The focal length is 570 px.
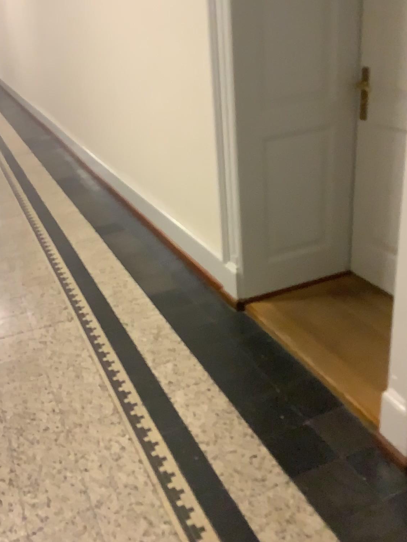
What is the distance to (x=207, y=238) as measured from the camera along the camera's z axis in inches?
122

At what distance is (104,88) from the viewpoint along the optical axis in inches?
172

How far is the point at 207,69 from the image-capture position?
2.64 meters

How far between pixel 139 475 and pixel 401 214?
46.2 inches

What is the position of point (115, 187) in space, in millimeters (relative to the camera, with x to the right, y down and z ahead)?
(-756, -717, 4870)

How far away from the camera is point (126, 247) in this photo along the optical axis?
3616mm

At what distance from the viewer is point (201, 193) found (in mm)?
3017

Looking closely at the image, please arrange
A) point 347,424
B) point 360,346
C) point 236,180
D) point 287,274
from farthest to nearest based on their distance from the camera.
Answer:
1. point 287,274
2. point 236,180
3. point 360,346
4. point 347,424

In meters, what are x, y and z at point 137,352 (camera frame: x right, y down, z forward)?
(-0.29, 0.36, 2.55)

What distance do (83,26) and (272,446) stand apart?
3809 mm

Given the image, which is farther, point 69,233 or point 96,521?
point 69,233

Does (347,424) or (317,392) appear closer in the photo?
(347,424)

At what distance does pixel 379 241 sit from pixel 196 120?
43.5 inches

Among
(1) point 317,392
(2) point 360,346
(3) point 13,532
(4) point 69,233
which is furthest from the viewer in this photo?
(4) point 69,233

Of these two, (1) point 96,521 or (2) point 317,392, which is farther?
(2) point 317,392

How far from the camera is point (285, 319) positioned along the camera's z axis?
264 centimetres

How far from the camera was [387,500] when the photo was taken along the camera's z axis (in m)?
1.75

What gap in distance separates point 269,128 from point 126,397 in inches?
50.5

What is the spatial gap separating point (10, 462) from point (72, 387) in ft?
1.39

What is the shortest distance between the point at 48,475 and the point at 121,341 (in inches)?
31.5

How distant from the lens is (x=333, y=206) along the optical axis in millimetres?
2799

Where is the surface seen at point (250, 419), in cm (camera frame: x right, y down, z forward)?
(17, 54, 211)

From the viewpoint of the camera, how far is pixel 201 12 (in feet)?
8.45
